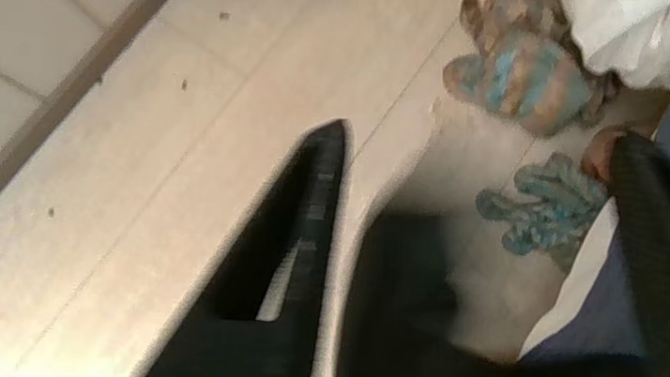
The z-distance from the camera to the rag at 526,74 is 80.1 centimeters.
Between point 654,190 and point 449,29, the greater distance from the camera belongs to point 449,29.
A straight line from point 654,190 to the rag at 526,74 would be 74.7 centimeters long.
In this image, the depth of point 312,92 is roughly 90.4 centimeters.
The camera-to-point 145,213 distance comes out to 87.6 centimeters.
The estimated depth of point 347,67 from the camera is 91.3 centimeters.
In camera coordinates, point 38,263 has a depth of 87.4 centimeters.
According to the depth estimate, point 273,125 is 89.5 centimeters from the camera.
